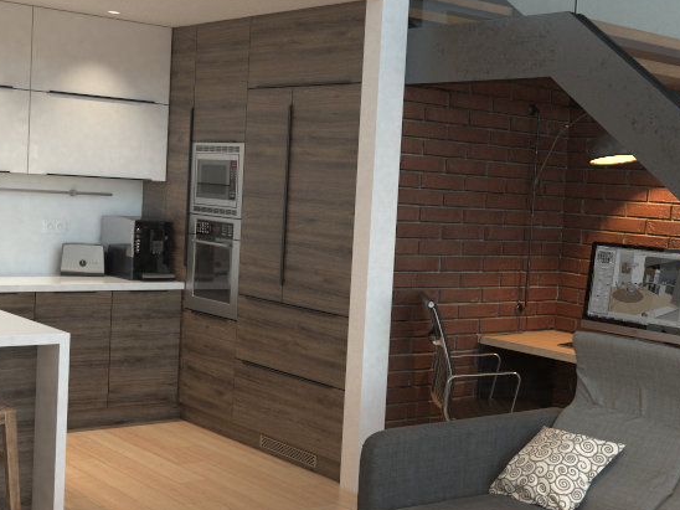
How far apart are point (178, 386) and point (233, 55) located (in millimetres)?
2041

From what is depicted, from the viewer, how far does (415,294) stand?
5510 millimetres

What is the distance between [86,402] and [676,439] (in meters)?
3.76

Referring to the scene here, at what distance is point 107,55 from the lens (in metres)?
6.67

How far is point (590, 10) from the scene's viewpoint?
4.46m

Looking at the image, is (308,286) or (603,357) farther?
(308,286)

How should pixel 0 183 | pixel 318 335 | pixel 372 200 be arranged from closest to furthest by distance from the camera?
pixel 372 200 < pixel 318 335 < pixel 0 183

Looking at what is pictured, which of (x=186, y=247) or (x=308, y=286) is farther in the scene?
(x=186, y=247)

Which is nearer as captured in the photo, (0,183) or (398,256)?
(398,256)

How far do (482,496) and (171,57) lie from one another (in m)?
3.95

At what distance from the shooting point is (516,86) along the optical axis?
5.81 meters

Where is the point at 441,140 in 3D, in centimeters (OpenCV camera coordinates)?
(51, -58, 554)

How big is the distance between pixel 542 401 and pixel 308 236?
1.64 metres

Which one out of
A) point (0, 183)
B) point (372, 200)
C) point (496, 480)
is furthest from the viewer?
point (0, 183)

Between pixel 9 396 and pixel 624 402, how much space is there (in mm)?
2456

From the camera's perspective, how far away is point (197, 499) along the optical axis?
5188 mm

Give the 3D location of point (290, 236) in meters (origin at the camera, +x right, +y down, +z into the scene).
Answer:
(-0.26, -0.10, 5.86)

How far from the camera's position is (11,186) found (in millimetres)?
6735

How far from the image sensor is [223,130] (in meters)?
6.41

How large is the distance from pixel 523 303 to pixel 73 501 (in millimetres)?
2522

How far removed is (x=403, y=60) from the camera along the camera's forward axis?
5342mm

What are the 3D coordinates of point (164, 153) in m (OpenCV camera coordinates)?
(-1.08, -0.63, 6.94)

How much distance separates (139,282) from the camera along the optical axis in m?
6.67
